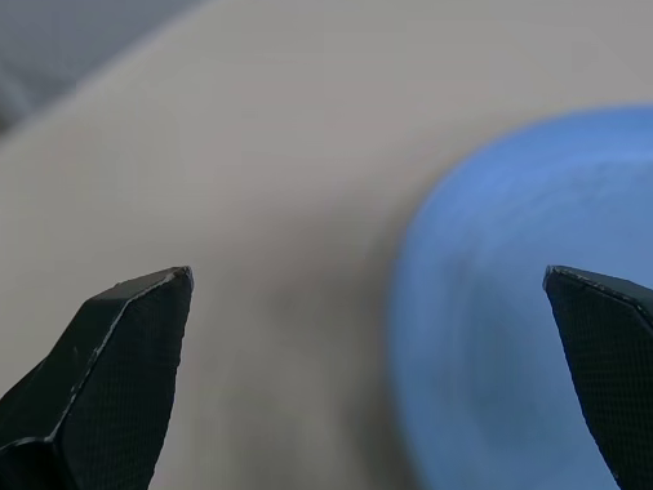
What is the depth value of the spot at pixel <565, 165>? about 197 mm
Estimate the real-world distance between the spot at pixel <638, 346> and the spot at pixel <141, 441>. about 74 mm
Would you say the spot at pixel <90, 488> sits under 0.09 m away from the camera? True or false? true
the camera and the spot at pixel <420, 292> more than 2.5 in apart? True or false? true
